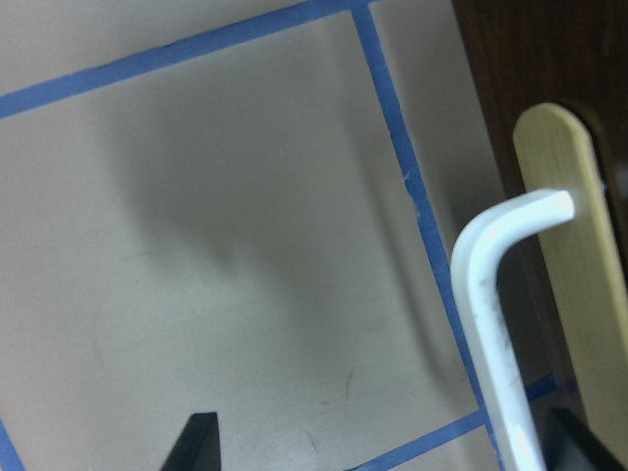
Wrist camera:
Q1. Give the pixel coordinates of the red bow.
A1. I can't tell, because I don't see any red bow.

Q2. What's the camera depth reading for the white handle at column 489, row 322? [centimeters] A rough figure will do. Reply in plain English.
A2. 16 centimetres.

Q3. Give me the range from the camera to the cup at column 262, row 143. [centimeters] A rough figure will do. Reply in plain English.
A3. No cup in view, so I can't say.

